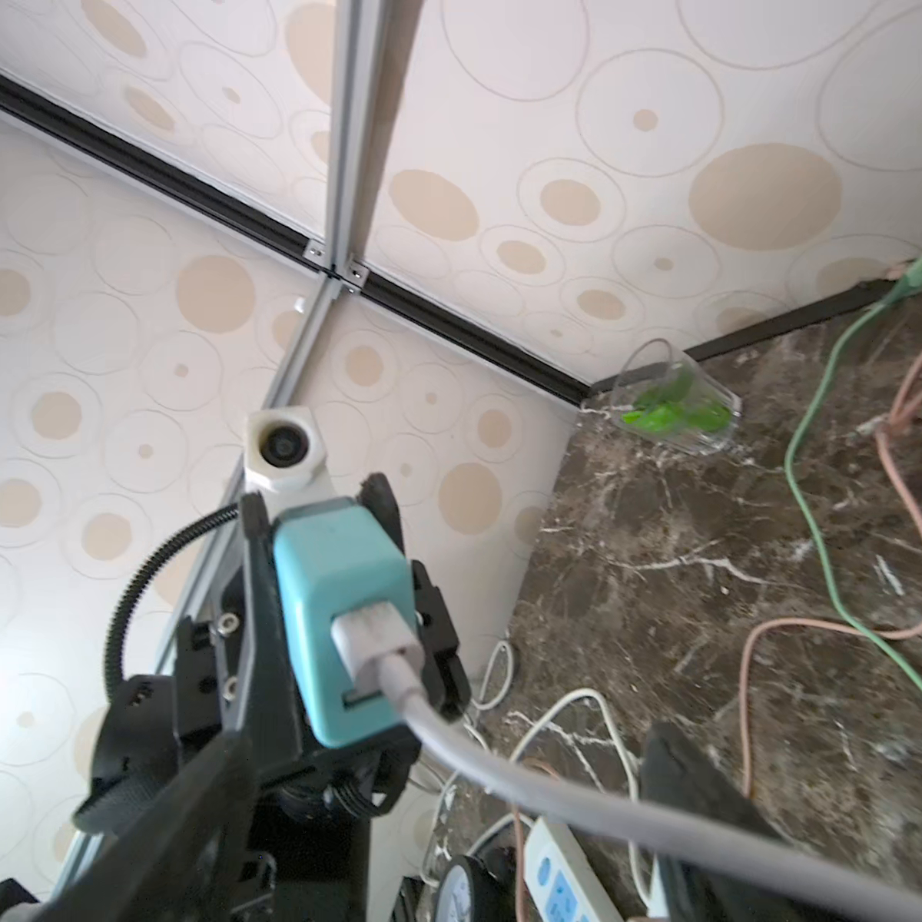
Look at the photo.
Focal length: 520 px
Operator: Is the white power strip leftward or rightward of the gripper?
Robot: right
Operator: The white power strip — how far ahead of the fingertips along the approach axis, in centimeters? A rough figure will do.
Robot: 19
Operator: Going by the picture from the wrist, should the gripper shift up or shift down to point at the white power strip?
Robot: down
